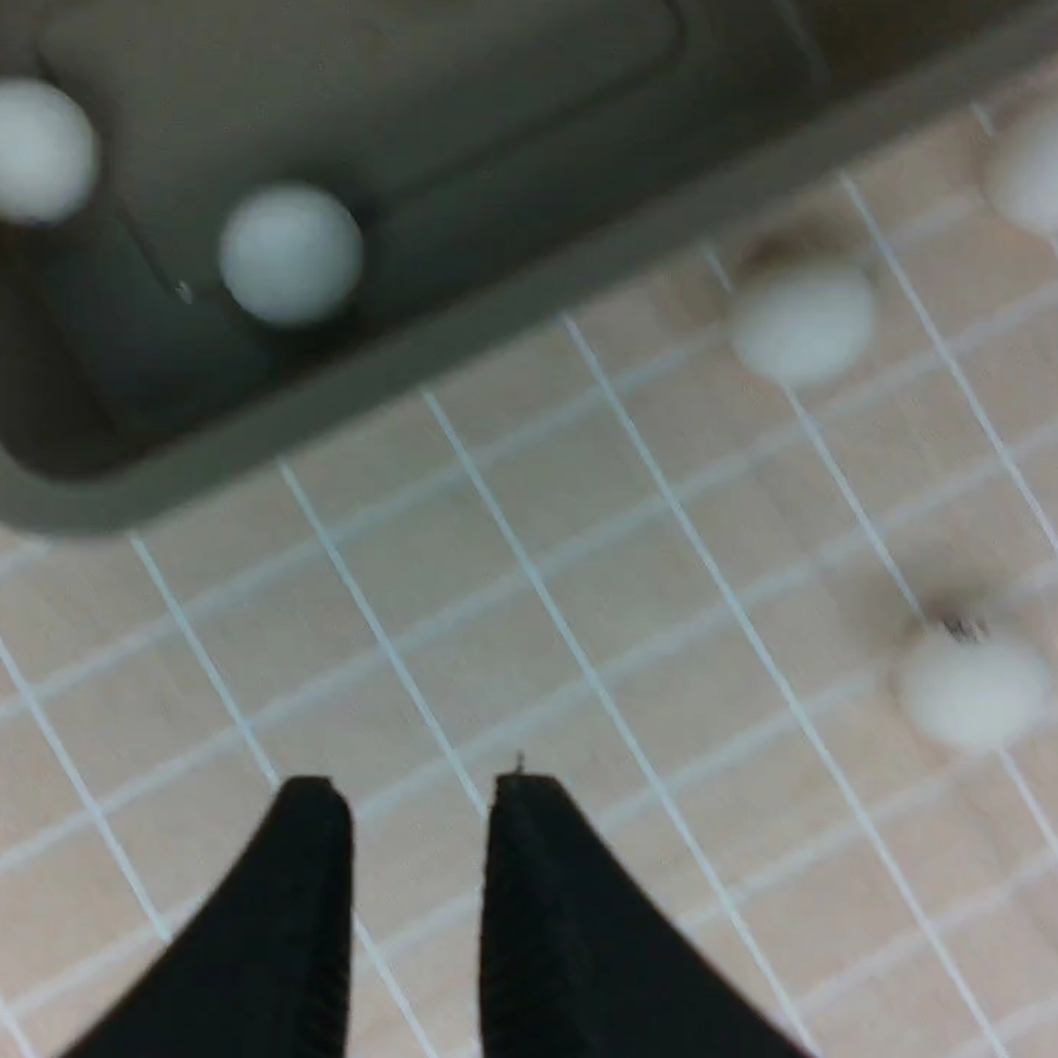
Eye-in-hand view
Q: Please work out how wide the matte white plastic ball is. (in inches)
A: Maybe 1.6 inches.
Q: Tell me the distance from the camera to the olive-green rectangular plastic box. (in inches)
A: Somewhere near 11.5 inches.
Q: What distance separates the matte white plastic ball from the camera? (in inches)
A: 14.5 inches or so.
